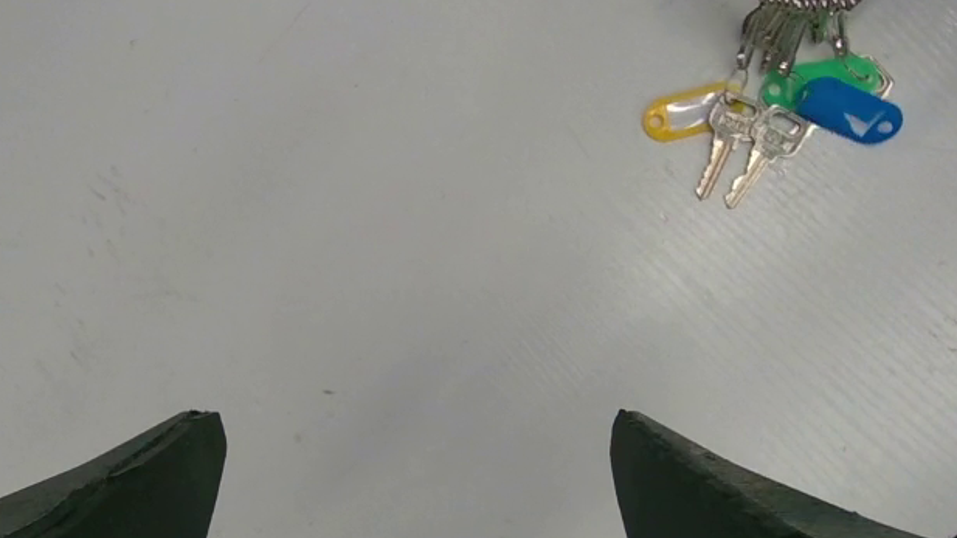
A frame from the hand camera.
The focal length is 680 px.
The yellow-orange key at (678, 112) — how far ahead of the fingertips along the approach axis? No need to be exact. To be level with the yellow-orange key at (678, 112), the gripper must still advance 23 centimetres.
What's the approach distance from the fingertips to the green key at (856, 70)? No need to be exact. Measured along the approach axis, the fingertips are short of the green key at (856, 70) by 23 centimetres.
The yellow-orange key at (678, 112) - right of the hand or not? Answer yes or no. yes
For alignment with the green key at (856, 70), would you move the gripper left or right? To bring the tool in line with the green key at (856, 70), nudge it right.
